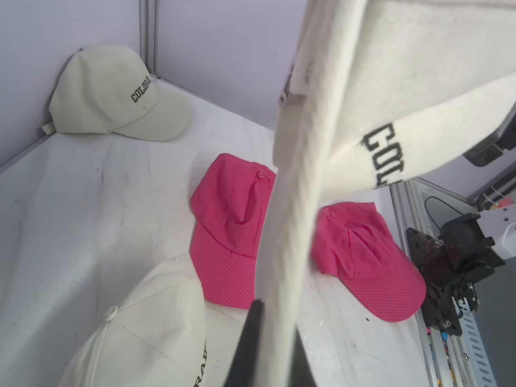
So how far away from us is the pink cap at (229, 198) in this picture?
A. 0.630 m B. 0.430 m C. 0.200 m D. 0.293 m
B
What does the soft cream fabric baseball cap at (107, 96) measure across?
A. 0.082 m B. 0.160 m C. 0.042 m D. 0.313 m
B
